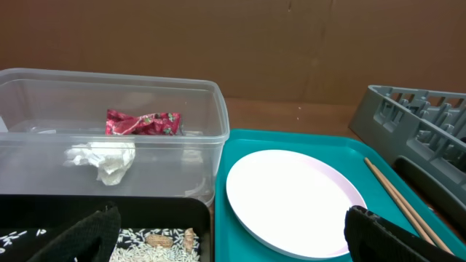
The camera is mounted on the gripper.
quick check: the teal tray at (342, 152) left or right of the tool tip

right

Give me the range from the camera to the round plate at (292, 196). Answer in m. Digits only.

0.330

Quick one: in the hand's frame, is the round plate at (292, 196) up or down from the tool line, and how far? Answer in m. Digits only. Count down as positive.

+0.154

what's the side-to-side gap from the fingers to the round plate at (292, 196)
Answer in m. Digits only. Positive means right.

+0.083

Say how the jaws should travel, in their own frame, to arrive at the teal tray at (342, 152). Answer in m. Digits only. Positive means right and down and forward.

+0.212, +0.164, +0.322

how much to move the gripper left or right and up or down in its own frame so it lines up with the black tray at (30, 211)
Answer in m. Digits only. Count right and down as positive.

-0.206, +0.105

